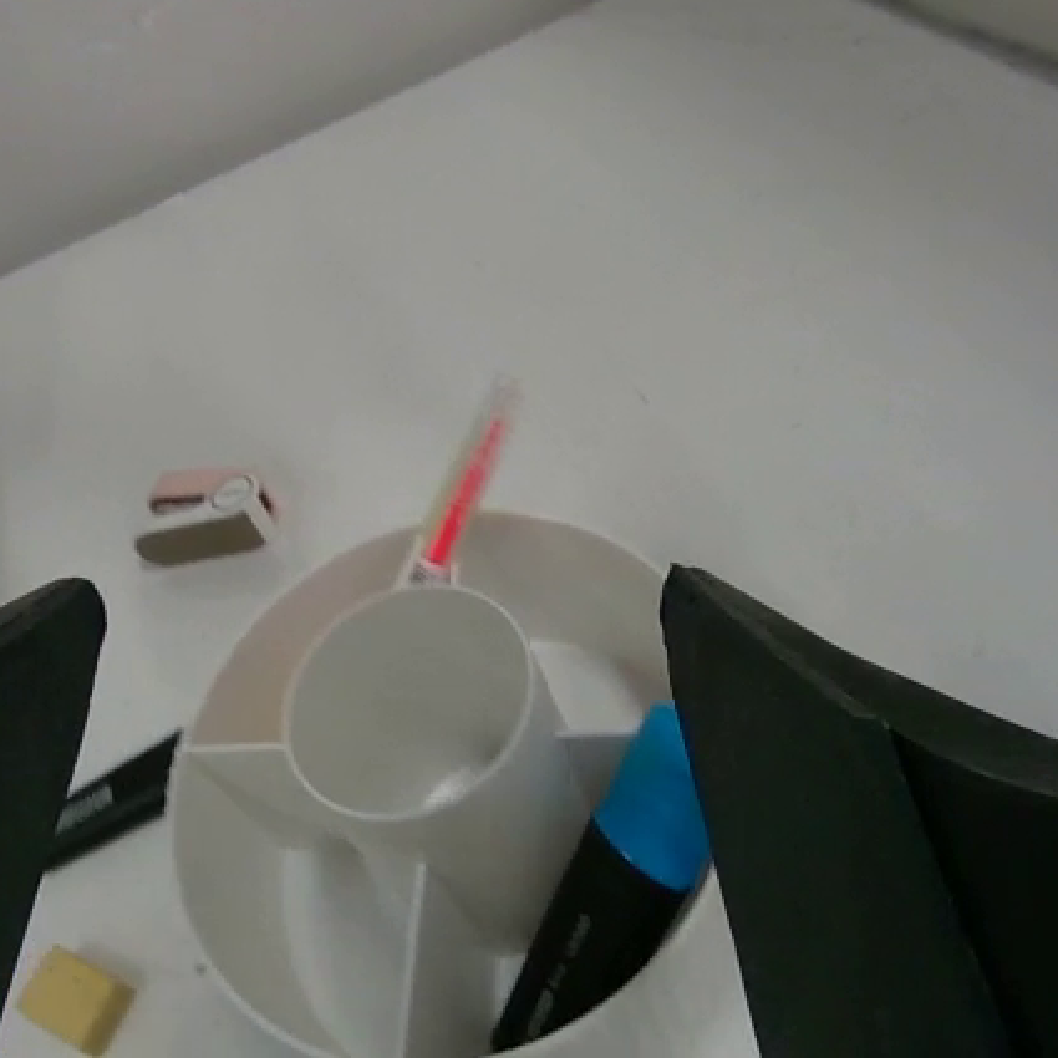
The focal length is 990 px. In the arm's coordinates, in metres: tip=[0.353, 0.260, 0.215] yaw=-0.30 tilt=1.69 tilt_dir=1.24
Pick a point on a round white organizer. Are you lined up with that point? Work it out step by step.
Round white organizer: at (347, 964)
Where the gripper would land if lowered vertically: (545, 929)
Offset right in the image ≈ -0.068 m
Offset up in the image ≈ 0.017 m (measured parallel to the ground, though from here the point appears below the landing spot)
Image right, in the arm's axes = (cos(yaw), sin(yaw)) = (cos(-0.30), sin(-0.30)) = (0.955, -0.296)
Image up, in the arm's axes = (-sin(yaw), cos(yaw)) = (0.296, 0.955)
Move = offset right · image right + offset up · image up = -0.068 · (0.955, -0.296) + 0.017 · (0.296, 0.955) = (-0.060, 0.036) m
New position = tip + move = (0.353, 0.260) + (-0.060, 0.036) = (0.293, 0.296) m
Distance to move = √((-0.060)² + 0.036²) = 0.070 m
Lined up (within 0.02 m)? 0.070 ≥ 0.02, so no
